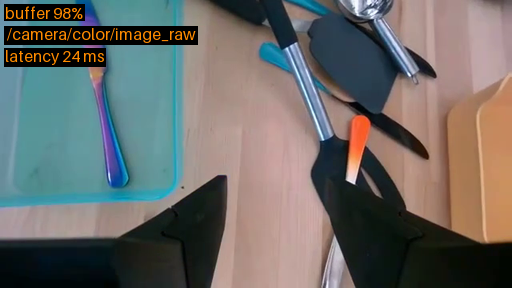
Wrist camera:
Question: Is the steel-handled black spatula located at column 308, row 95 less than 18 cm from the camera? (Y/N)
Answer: N

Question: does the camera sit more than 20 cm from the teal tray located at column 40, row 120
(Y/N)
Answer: Y

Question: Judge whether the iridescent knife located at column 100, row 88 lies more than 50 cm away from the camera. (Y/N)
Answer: N

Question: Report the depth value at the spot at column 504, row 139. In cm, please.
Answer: 31.3 cm

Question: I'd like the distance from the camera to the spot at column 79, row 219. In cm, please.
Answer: 26.2 cm

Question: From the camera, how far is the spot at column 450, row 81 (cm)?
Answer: 32.2 cm

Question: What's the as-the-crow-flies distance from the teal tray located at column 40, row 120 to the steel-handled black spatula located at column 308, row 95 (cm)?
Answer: 28.4 cm

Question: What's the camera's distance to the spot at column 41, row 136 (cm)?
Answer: 27.1 cm

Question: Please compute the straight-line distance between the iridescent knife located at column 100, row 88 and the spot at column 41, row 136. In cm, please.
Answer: 7.9 cm

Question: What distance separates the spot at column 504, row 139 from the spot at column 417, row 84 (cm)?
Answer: 12.3 cm

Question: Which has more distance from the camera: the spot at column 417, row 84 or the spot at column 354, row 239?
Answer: the spot at column 417, row 84

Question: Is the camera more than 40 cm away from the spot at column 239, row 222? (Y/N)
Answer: N

